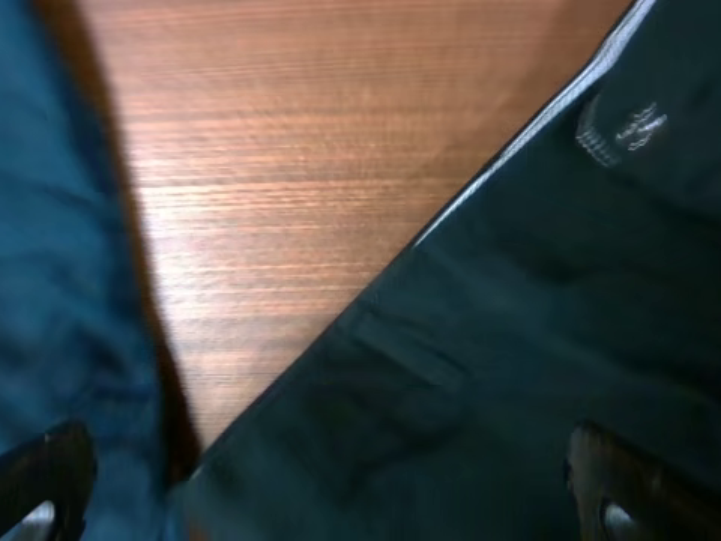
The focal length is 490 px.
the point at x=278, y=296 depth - 0.194 meters
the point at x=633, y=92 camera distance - 0.188 meters
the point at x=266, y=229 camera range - 0.194 meters
